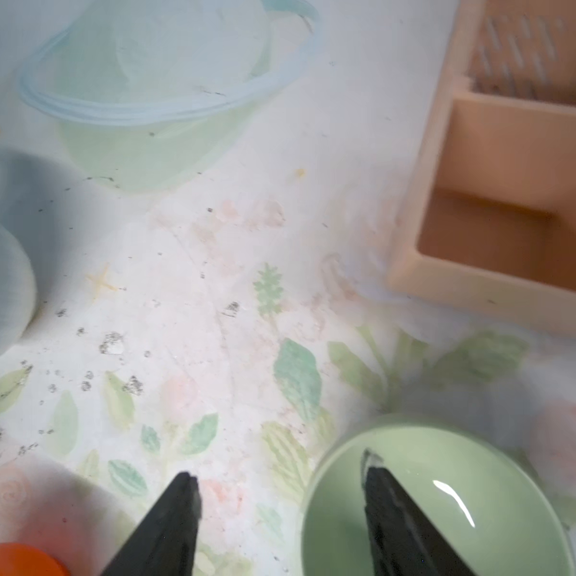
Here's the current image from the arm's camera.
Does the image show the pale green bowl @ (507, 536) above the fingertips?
No.

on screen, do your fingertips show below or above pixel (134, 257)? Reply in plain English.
The fingertips appear below pixel (134, 257) in the image.

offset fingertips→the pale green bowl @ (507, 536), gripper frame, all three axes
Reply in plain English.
For the tool tip to get to the pale green bowl @ (507, 536), move it 11.9 cm to the right, 8.7 cm down and 3.5 cm forward.

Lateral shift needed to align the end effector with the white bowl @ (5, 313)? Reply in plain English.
The arm's lateral step to align the jaws with the white bowl @ (5, 313) is 18.5 cm to the left.

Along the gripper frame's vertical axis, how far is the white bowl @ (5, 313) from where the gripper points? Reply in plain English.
The gripper's vertical error to the white bowl @ (5, 313), expressed in its own frame, is 2.1 cm down.

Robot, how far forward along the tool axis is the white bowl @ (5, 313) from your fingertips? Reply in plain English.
Depth-wise, along the approach, the white bowl @ (5, 313) lies in front of the fingers by 13.1 cm.

